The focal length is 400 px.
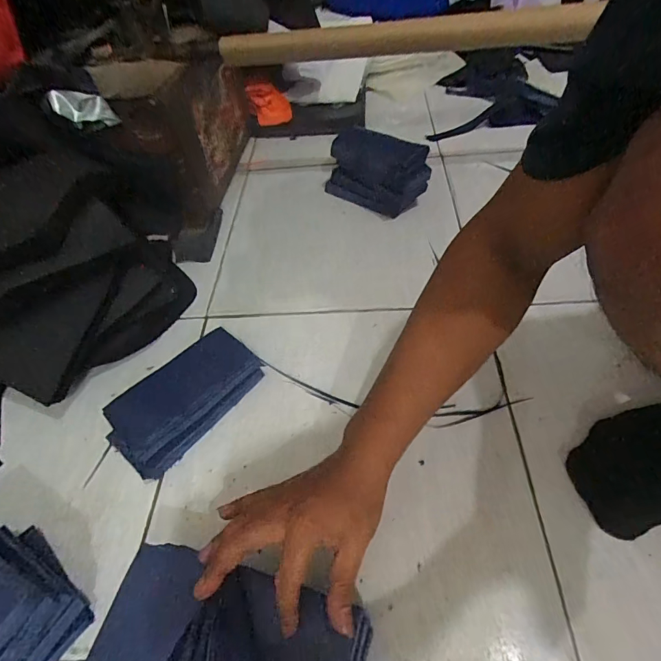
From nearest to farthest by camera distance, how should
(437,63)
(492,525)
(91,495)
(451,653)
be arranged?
(451,653), (492,525), (91,495), (437,63)

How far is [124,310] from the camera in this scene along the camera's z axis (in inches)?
21.06

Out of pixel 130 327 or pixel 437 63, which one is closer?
pixel 130 327

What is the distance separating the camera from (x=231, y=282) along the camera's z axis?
2.176ft

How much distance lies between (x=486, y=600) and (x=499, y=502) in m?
0.092

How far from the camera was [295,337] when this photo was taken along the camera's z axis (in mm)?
571

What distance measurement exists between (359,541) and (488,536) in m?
0.152

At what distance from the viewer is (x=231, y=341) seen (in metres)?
0.513

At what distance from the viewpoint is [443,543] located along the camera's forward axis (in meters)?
0.392

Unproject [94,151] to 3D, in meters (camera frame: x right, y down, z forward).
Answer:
(-0.336, -0.254, 0.574)

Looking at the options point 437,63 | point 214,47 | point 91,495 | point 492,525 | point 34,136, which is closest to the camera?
point 492,525

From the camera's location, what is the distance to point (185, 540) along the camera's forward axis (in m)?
0.412

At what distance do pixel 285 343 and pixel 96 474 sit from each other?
273 mm

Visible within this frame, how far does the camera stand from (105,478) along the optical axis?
0.464m

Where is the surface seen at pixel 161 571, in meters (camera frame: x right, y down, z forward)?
(-0.147, 0.209, 0.351)

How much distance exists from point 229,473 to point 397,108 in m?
0.991

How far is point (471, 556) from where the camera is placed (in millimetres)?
384

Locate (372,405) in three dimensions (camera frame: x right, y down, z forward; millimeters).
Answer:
(38, 69, 369)

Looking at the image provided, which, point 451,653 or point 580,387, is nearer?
point 451,653

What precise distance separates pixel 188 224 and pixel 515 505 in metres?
0.654

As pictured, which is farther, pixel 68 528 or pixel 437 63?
pixel 437 63

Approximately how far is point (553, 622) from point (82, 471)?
1.651 feet

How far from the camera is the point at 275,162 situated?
2.855 ft
